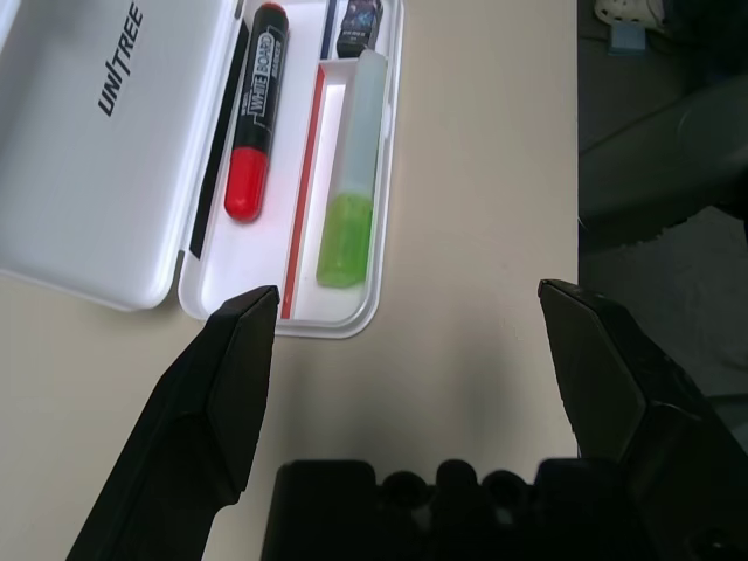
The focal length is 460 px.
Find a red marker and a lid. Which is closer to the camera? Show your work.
Red marker: pixel (261, 90), depth ≈ 22.6 cm
Lid: pixel (110, 90), depth ≈ 18.2 cm
Comparison: 18.2 < 22.6
Closer: lid
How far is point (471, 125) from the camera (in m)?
0.221
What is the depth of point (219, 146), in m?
0.223
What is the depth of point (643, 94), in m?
1.024
